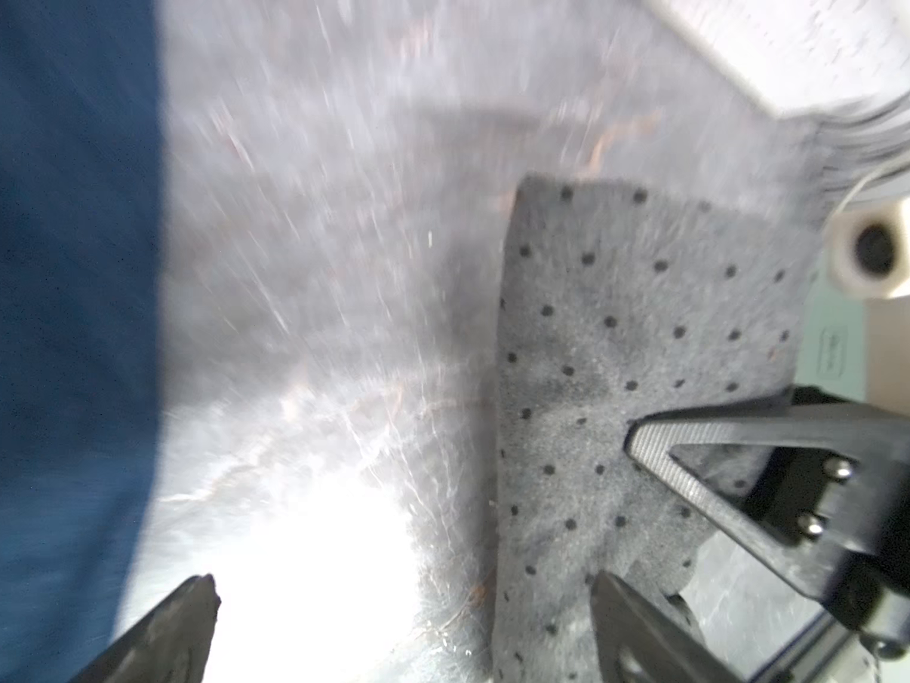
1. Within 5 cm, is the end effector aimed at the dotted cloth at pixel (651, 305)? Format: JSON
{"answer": false}
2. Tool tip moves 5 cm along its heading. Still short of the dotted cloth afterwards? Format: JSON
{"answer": true}
